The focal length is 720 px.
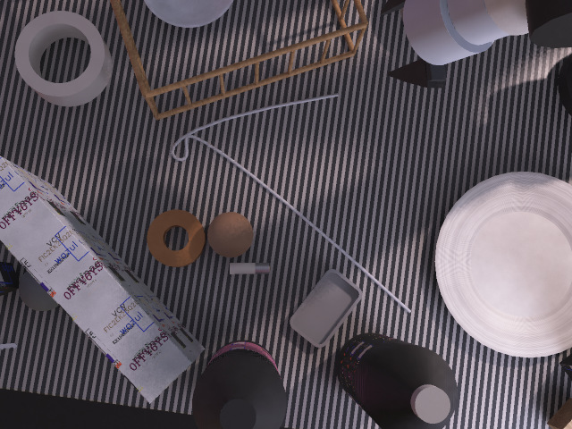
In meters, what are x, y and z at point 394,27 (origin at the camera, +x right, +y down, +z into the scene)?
(0.145, -0.251, 0.958)

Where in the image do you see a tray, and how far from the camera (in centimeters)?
(325, 307), 90.8 centimeters

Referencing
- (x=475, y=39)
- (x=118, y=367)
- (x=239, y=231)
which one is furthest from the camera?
(x=239, y=231)

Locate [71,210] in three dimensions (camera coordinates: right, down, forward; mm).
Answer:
(-258, -5, 859)

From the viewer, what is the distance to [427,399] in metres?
0.597

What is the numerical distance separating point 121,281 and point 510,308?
0.496 meters

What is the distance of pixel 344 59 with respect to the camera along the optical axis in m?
0.949

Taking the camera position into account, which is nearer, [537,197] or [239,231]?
[239,231]

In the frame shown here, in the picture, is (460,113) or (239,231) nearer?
(239,231)

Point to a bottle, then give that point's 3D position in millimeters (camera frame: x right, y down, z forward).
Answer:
(397, 382), at (100, 150, 640)

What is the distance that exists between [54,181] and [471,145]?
54.3 centimetres

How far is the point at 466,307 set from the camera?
907 millimetres

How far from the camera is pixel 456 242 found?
36.09 inches

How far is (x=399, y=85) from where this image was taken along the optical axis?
94.9cm

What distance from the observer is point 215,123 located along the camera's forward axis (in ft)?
3.045

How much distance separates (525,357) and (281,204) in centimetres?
36.3

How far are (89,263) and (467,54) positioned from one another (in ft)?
1.347

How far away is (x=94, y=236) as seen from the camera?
85.0 cm

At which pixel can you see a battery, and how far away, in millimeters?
(249, 268), 898 millimeters

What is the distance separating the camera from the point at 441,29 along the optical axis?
0.613 metres
